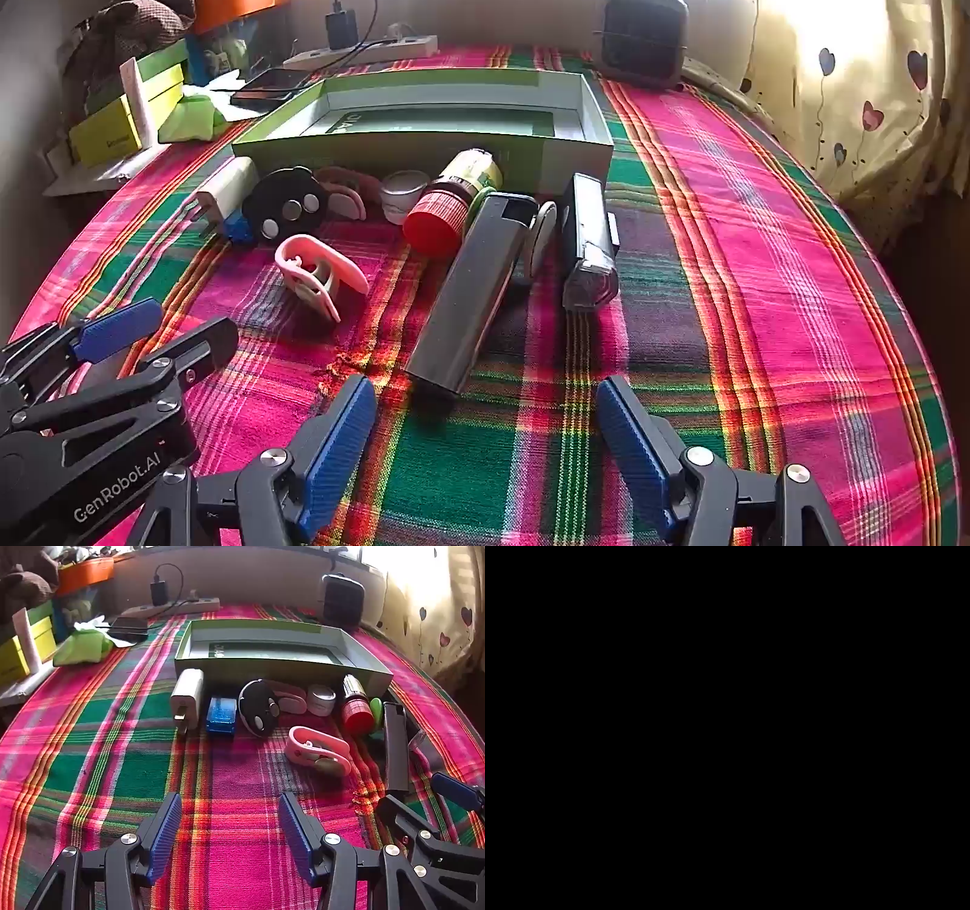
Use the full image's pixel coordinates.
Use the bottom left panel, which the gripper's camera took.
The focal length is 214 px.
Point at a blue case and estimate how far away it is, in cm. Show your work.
Pixel: (220, 713)
Edge pixels: (207, 714), (236, 717)
Size in pixels = sqrt((236 - 207)^2 + (717 - 714)^2) = 29 px
True size ≈ 2.2 cm
Distance from the camera = focal length * true size / size in pixels = 214 * 2.2 / 29 = 16.2 cm
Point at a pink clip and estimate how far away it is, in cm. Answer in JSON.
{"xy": [317, 751], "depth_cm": 13.2}
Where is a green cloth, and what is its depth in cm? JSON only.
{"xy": [85, 648], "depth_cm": 24.6}
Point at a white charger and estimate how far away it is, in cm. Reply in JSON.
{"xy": [188, 700], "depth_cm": 14.8}
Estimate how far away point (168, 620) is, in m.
0.402
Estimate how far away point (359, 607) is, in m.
0.360
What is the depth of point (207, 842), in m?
0.108
